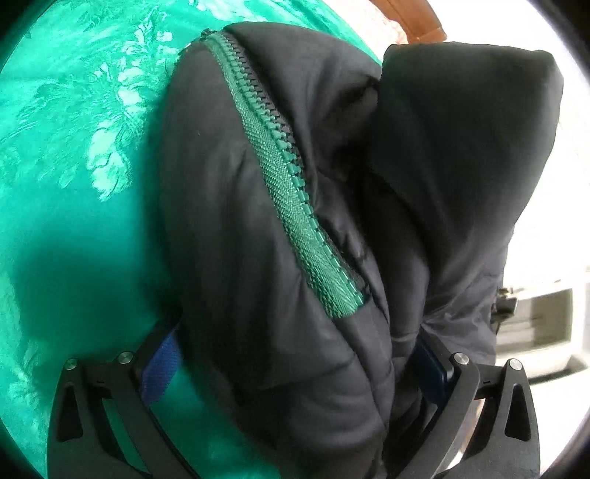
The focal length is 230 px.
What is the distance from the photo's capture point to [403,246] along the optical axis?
0.080 metres

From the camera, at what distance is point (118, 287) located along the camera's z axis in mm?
69

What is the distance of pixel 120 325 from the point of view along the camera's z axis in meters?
0.069

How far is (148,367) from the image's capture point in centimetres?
5.7

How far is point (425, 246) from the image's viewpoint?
8.1cm
